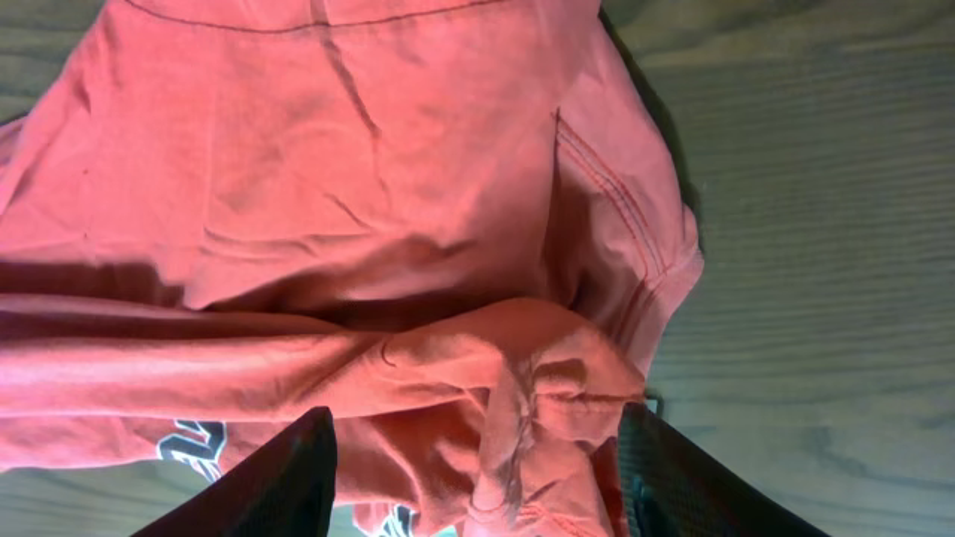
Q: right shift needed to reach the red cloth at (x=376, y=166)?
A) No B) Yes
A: A) No
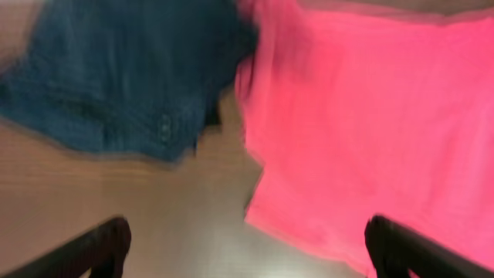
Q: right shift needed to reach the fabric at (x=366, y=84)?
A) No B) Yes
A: B) Yes
